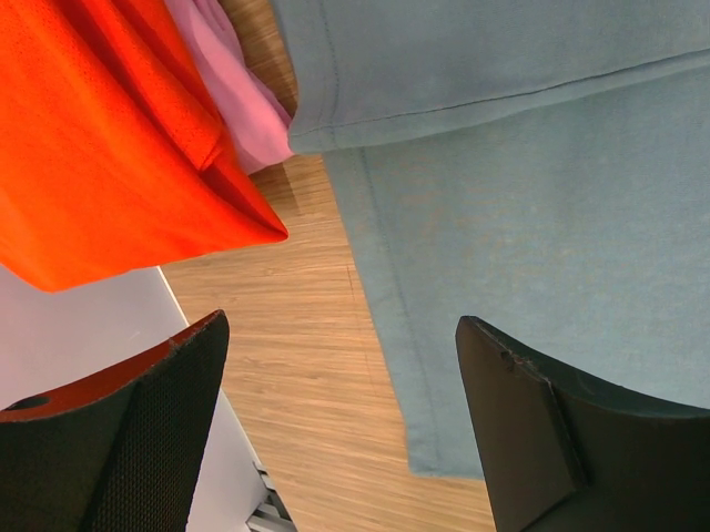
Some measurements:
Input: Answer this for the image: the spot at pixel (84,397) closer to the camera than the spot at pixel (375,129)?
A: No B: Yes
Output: B
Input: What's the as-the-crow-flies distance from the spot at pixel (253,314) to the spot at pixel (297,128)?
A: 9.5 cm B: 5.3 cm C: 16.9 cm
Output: C
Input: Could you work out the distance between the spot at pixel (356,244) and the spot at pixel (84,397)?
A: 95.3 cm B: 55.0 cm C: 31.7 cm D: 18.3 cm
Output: D
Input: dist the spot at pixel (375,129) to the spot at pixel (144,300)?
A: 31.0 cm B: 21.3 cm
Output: A
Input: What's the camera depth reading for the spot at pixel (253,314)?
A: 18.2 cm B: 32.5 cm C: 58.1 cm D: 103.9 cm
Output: B
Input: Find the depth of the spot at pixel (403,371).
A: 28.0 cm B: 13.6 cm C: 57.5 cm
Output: A
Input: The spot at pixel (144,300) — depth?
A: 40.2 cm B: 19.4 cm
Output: A
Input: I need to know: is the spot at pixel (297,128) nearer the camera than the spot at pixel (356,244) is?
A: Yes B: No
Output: A
